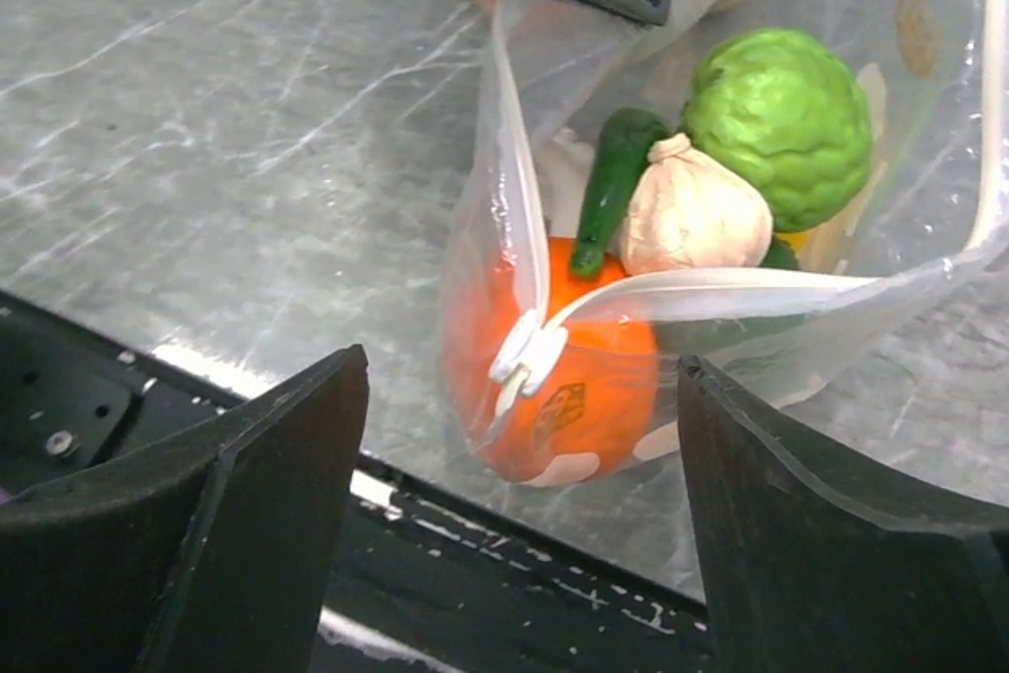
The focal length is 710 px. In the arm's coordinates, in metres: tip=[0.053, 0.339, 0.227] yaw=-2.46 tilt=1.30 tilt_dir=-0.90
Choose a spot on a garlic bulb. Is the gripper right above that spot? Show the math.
Garlic bulb: at (696, 224)
Where the gripper would land: (508, 502)
Offset right in the picture ≈ 0.052 m
Offset up in the picture ≈ 0.056 m
Picture right, in the arm's axes = (cos(yaw), sin(yaw)) = (cos(-2.46), sin(-2.46)) = (-0.777, -0.630)
Picture up, in the arm's axes = (-sin(yaw), cos(yaw)) = (0.630, -0.777)
Move = offset right × picture right + offset up × picture up = 0.052 × (-0.777, -0.630) + 0.056 × (0.630, -0.777) = (-0.005, -0.076) m
Goal = tip + move = (0.053, 0.339) + (-0.005, -0.076) = (0.048, 0.263) m
Length of the move = √((-0.005)² + (-0.076)²) = 0.076 m
Lined up (within 0.02 m)? 0.076 ≥ 0.02, so no
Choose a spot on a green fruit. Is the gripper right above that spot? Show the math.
Green fruit: at (772, 115)
Where the gripper would land: (508, 502)
Offset right in the picture ≈ 0.082 m
Offset up in the picture ≈ 0.100 m
Picture right, in the arm's axes = (cos(yaw), sin(yaw)) = (cos(-2.46), sin(-2.46)) = (-0.777, -0.630)
Picture up, in the arm's axes = (-sin(yaw), cos(yaw)) = (0.630, -0.777)
Move = offset right × picture right + offset up × picture up = 0.082 × (-0.777, -0.630) + 0.100 × (0.630, -0.777) = (-0.001, -0.129) m
Goal = tip + move = (0.053, 0.339) + (-0.001, -0.129) = (0.052, 0.210) m
Length of the move = √((-0.001)² + (-0.129)²) = 0.129 m
Lined up (within 0.02 m)? 0.129 ≥ 0.02, so no
